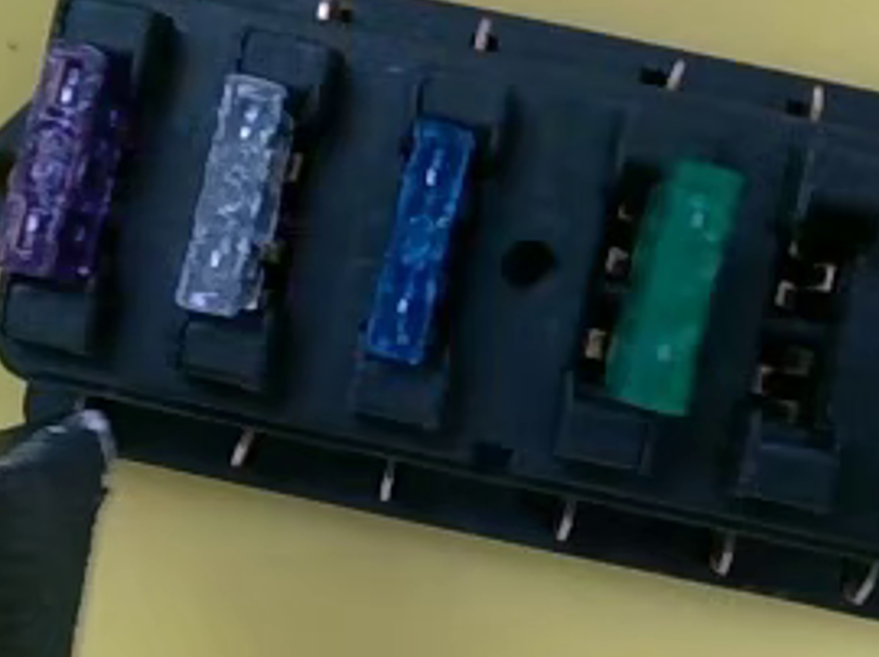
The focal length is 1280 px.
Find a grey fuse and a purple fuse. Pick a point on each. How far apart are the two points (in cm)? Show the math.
Grey fuse: pixel (245, 193), depth ~ 11.2 cm
Purple fuse: pixel (66, 167), depth ~ 11.2 cm
Offset in the image plane ~ 1.6 cm
Depth offset = 11.2 - 11.2 = 0.0 cm
Distance = sqrt(offset in the image plane**2 + depth offset**2) = sqrt(1.6**2 + 0.0**2) = 1.6 cm
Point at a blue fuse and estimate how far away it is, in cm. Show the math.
Pixel: (418, 242)
Opposite edges: (393, 361), (448, 121)
Apparent span = sqrt((448 - 393)**2 + (361 - 121)**2) = 246 px
True span ~ 2.2 cm
Depth = focal length * true span / apparent span = 1280 * 2.2 / 246 = 11.4 cm
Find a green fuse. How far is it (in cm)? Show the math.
Pixel: (678, 281)
Opposite edges: (641, 407), (701, 160)
Apparent span = sqrt((701 - 641)**2 + (407 - 160)**2) = 254 px
True span ~ 2.2 cm
Depth = focal length * true span / apparent span = 1280 * 2.2 / 254 = 11.1 cm
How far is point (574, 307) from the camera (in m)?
0.12
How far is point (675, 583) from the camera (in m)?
0.14
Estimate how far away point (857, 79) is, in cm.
13.8
